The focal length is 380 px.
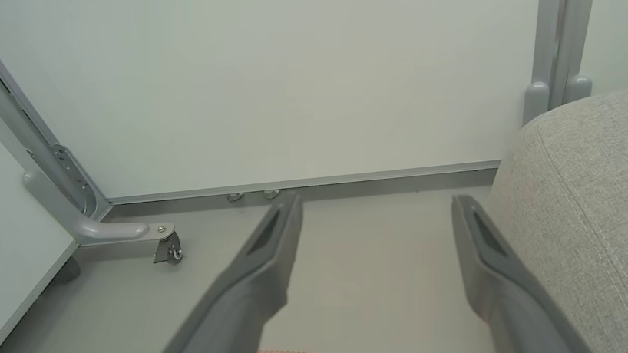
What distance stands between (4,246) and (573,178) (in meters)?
0.849

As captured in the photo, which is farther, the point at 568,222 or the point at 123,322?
the point at 123,322

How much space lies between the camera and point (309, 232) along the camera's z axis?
78.1 cm

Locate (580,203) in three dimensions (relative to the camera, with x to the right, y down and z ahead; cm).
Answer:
(20.3, 2.1, 26.5)

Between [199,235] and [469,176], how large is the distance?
604 millimetres

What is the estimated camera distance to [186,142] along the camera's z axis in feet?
2.586

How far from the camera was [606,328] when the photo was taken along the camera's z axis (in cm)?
20.7

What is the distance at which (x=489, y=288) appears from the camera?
76 millimetres

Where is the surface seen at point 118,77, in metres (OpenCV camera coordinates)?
(-0.347, -0.179, 0.721)

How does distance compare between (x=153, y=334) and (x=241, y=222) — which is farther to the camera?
(x=241, y=222)

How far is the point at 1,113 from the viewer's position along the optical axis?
28.96 inches

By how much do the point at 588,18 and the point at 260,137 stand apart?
23.15 inches

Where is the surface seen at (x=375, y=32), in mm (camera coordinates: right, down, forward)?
(97, -227, 588)

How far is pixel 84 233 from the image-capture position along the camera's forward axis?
80.6cm

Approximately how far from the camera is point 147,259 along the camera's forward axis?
854 millimetres

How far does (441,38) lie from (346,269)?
0.424 metres

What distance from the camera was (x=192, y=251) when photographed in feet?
2.734

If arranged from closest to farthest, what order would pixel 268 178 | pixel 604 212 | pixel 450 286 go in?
pixel 604 212 < pixel 450 286 < pixel 268 178

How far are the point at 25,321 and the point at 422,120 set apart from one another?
0.869 meters

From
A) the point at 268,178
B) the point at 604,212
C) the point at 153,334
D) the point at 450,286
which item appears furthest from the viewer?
the point at 268,178

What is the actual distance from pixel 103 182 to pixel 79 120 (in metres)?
0.158

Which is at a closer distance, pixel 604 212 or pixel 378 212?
pixel 604 212

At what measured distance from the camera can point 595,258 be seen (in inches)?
9.20
